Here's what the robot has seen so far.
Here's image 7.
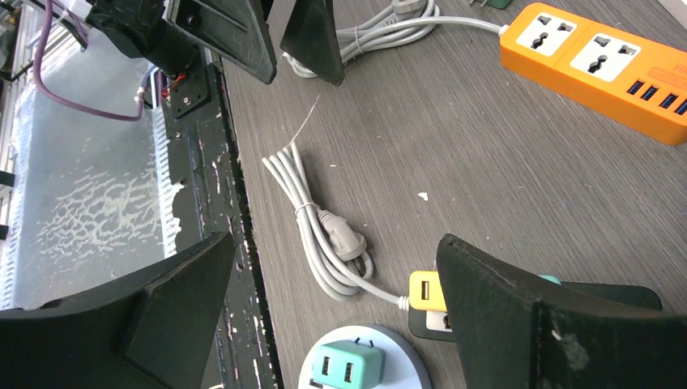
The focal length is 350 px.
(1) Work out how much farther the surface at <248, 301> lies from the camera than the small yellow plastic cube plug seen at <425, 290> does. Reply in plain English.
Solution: 14.5 cm behind.
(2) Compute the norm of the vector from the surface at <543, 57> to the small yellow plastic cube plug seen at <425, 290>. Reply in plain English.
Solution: Around 21.8 cm.
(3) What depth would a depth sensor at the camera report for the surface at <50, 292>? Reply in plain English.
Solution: That's 53.1 cm.
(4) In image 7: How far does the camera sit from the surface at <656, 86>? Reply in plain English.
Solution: Depth: 24.7 cm.
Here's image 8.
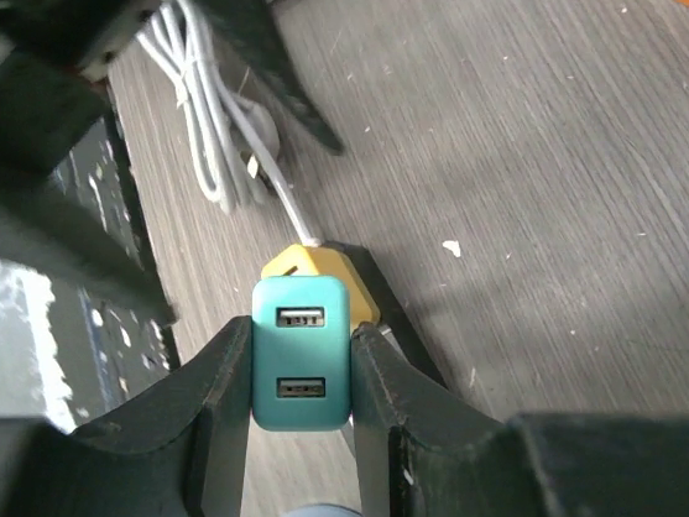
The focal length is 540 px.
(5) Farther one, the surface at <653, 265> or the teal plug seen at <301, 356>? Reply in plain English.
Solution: The surface at <653, 265>, it's more distant.
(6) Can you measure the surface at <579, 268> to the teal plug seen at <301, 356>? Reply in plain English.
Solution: roughly 16.5 cm
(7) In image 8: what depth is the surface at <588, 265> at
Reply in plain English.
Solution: It's roughly 24.7 cm from the lens.
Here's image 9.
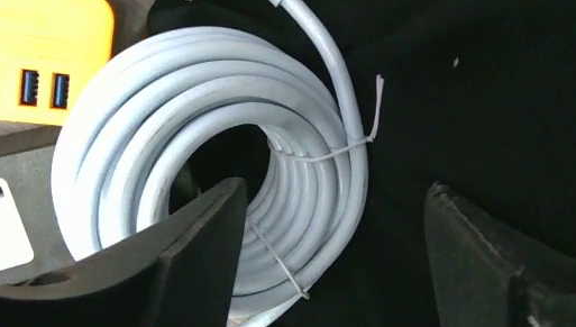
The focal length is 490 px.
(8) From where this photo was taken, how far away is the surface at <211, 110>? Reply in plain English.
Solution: Looks like 16.4 cm.
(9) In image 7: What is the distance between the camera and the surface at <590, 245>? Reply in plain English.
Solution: Estimated at 26.3 cm.
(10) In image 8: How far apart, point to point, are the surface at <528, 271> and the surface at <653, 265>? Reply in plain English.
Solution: 5.0 cm or so.
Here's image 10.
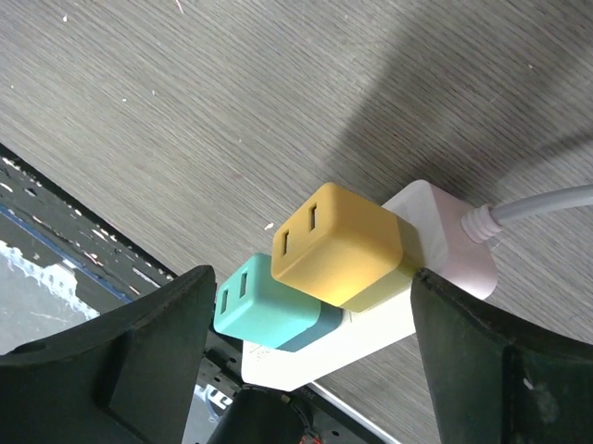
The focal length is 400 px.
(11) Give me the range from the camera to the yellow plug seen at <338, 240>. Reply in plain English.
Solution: The yellow plug seen at <338, 240> sits about 13.2 cm away.
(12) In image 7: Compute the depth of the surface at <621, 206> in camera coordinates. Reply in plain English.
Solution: Depth: 26.1 cm.
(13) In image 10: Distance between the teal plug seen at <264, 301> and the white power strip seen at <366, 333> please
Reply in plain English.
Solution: Around 4.5 cm, point to point.
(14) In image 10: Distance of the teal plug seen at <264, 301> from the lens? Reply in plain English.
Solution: The camera is 16.3 cm from the teal plug seen at <264, 301>.
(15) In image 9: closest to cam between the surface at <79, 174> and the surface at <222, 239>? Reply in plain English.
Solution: It's the surface at <222, 239>.
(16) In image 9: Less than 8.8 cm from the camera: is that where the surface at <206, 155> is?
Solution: no
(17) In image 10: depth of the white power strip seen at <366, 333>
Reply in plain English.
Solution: I'd say 16.7 cm.
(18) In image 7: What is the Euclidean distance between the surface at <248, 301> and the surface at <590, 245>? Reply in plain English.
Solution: I'd say 32.0 cm.
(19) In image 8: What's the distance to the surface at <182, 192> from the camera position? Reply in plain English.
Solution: 35.8 cm, roughly.
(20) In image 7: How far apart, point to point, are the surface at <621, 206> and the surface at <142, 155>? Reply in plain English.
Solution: They're about 58.5 cm apart.
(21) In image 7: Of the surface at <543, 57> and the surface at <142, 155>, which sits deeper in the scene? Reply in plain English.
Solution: The surface at <142, 155>, by depth.
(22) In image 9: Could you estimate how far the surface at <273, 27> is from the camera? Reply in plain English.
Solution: Maybe 18.4 cm.
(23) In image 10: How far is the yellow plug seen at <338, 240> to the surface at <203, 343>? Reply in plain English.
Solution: I get 5.8 cm.
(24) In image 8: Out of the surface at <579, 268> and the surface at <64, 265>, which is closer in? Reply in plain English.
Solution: That's the surface at <64, 265>.
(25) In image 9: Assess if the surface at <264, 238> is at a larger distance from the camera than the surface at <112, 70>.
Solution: yes
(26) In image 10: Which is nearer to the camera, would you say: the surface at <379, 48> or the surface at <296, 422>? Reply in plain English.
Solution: The surface at <379, 48>, it seems.
